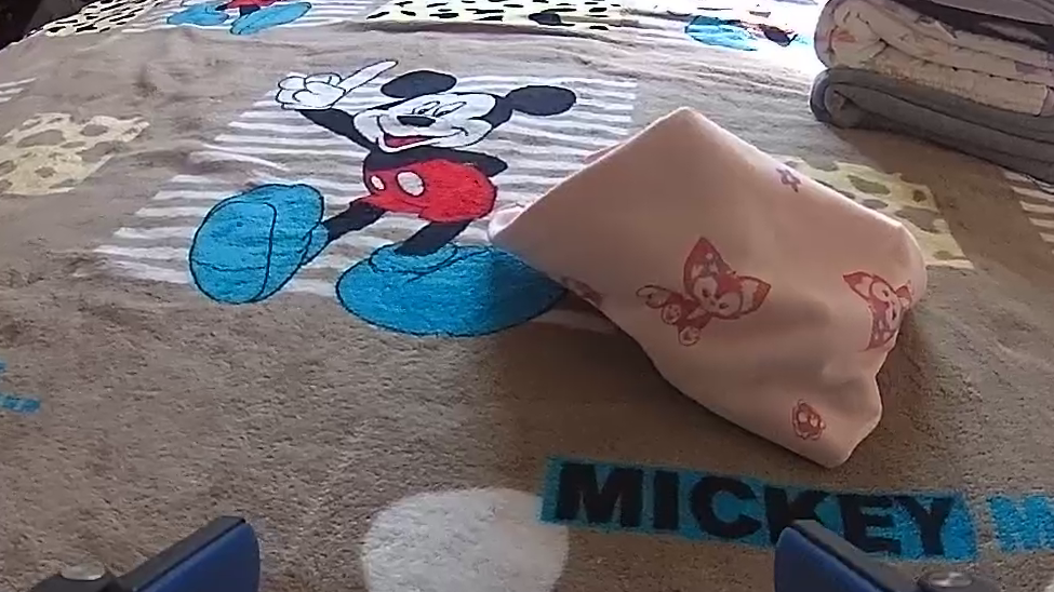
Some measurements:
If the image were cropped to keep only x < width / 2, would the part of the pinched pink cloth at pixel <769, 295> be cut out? yes
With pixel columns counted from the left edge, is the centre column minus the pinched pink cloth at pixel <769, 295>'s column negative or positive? negative
